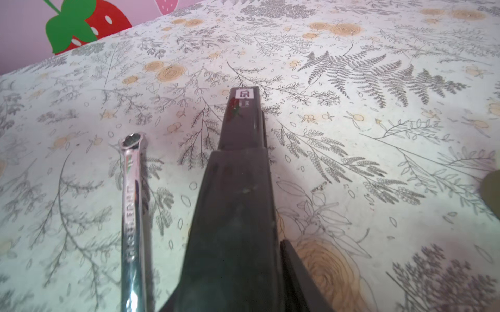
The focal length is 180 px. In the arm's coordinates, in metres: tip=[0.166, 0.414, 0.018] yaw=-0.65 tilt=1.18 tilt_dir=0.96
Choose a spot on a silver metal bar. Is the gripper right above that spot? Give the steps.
Silver metal bar: pixel (134, 297)
Spot straight below the gripper: (246, 255)
Gap right in the image ≈ -0.059 m
Gap up in the image ≈ -0.017 m
Image right, in the arm's axes = (cos(yaw), sin(yaw)) = (cos(-0.65), sin(-0.65)) = (0.796, -0.605)
Image up, in the arm's axes = (-sin(yaw), cos(yaw)) = (0.605, 0.796)
Move = gap right × image right + gap up × image up = -0.059 × (0.796, -0.605) + (-0.017) × (0.605, 0.796) = (-0.057, 0.022) m
Target = tip + move = (0.166, 0.414) + (-0.057, 0.022) = (0.109, 0.436) m
Length of the move = √((-0.057)² + 0.022²) = 0.061 m
Lined up (within 0.02 m)? 0.061 ≥ 0.02, so no
